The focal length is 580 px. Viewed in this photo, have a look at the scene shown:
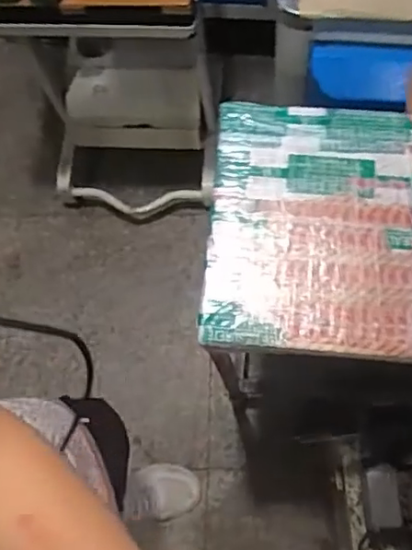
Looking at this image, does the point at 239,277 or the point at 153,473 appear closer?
the point at 239,277

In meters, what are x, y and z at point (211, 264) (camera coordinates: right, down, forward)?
(0.007, -0.013, 0.701)

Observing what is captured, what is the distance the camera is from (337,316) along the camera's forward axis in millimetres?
673

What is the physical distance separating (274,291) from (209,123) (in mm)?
792

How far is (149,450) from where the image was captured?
1.340m

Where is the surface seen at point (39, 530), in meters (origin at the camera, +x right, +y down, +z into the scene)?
(-0.087, 0.133, 0.325)

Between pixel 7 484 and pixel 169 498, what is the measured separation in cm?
103.0

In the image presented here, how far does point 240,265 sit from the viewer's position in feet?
2.292

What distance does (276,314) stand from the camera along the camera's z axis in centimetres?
67.6

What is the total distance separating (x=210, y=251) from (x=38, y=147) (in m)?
1.022

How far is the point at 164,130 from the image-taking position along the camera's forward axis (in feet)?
4.580

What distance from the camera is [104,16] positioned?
36.60 inches

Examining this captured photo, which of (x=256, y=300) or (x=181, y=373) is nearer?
(x=256, y=300)

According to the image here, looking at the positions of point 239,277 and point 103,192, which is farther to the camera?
point 103,192

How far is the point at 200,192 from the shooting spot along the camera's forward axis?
1463 millimetres

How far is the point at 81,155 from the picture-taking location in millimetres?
1471

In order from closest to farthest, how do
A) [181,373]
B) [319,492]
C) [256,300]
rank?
1. [256,300]
2. [319,492]
3. [181,373]

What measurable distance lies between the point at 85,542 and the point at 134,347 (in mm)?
1099

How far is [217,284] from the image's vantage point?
693 millimetres

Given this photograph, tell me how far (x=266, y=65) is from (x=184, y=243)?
62.3 cm

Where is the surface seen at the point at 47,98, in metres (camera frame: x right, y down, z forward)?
(-0.376, -0.422, 1.394)

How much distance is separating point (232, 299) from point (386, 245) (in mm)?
199

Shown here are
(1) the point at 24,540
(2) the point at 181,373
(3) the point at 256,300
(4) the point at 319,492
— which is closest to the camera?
(1) the point at 24,540
